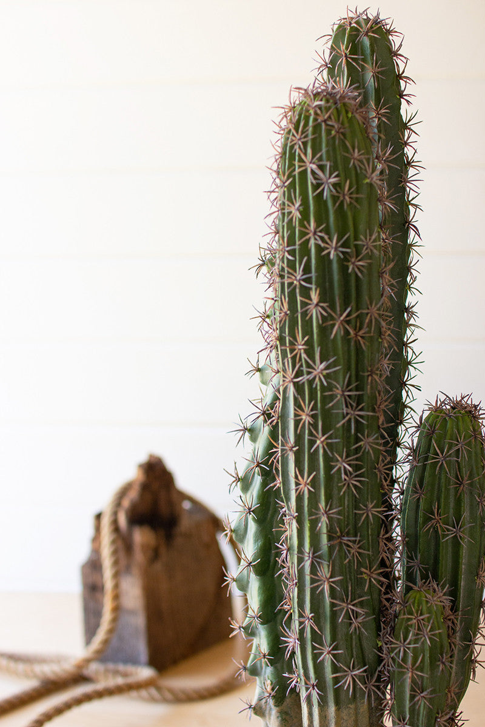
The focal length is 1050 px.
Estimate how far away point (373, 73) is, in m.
0.725
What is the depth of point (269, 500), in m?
0.753
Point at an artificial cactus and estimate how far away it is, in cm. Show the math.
Location: (396, 164)
Opposite edges: (367, 15), (393, 484)
Apparent span = √((393 - 367)² + (484 - 15)²) = 470 px
True span ≈ 32.9 cm
Distance = focal length · true span / apparent span = 1050 · 32.9 / 470 = 73.5 cm
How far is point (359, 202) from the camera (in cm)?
67.4
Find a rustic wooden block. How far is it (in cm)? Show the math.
Location: (160, 575)
Opposite edges: (159, 669), (160, 459)
Apparent span = √((160 - 159)² + (669 - 459)²) = 210 px
True span ≈ 21.9 cm
Distance = focal length · true span / apparent span = 1050 · 21.9 / 210 = 109.5 cm
